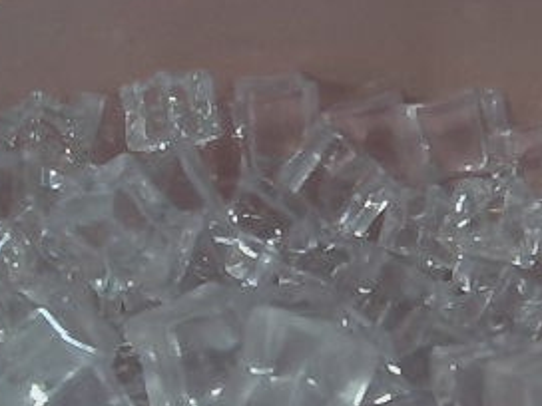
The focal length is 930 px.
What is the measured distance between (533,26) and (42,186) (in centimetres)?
13.1

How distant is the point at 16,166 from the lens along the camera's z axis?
0.228 meters

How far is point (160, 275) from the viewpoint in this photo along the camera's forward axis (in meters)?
0.209

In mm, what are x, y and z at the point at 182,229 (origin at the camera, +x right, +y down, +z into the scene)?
(-21, 6, 216)

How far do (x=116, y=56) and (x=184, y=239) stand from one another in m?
0.065

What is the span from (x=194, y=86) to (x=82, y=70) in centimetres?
3.0

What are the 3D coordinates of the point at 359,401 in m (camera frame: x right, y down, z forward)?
(0.017, 0.039, 0.180)

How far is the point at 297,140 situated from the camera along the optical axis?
26.0 centimetres

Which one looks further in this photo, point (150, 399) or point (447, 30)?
point (447, 30)

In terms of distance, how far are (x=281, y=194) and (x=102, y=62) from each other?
0.060 m

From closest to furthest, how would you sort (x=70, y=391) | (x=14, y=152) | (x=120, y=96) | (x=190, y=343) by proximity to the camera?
(x=70, y=391) → (x=190, y=343) → (x=14, y=152) → (x=120, y=96)

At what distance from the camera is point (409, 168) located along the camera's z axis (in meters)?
0.251

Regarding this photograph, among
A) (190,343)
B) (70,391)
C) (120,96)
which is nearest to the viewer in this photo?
(70,391)

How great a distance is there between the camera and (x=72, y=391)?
6.45 inches

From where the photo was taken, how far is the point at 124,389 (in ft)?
0.602

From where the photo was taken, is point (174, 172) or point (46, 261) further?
point (174, 172)

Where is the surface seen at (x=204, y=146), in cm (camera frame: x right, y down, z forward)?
(-1.8, -1.5, 24.8)

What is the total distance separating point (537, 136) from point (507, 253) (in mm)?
34

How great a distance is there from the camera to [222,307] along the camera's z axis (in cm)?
19.3

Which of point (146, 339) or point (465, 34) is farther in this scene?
point (465, 34)

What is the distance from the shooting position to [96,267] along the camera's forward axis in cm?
20.8

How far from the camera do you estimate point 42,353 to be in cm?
16.7

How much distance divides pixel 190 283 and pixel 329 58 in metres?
0.088
